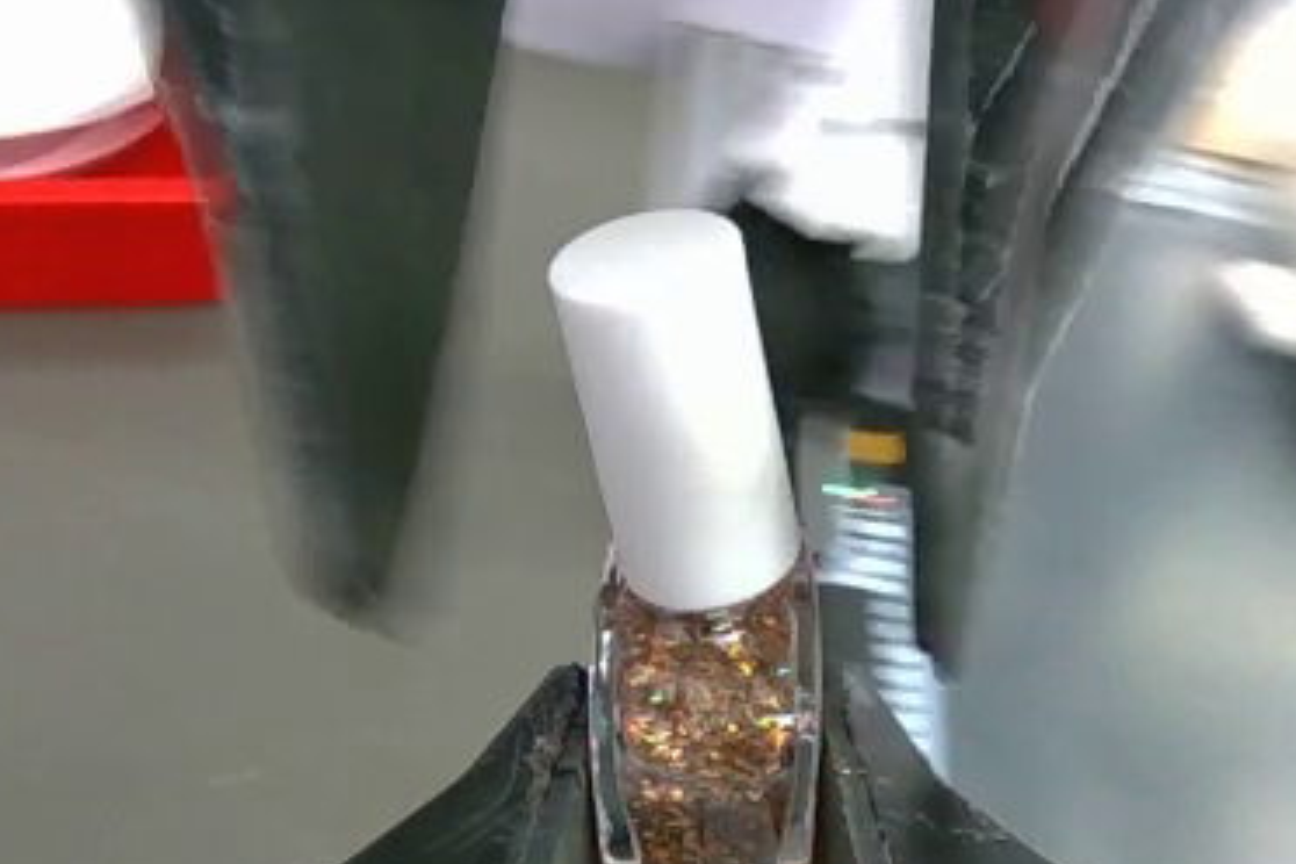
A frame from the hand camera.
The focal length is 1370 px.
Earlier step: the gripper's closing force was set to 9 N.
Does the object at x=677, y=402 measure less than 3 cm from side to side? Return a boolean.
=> True
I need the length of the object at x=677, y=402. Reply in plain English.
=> 3.3 cm.
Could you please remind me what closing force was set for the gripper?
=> 9 N
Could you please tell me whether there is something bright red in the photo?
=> Yes, there is.
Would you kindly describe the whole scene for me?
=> Dark gripper jaws hold a clear bottle of copper-coloured glitter with a white cylindrical cap. Behind it is a grey surface, with a bright red object at the upper left and blurry white and dark objects near the top. Two more dark, blurred finger-like shapes extend down from the top of the view.
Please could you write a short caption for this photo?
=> Gripper holding a glittery nail polish bottle
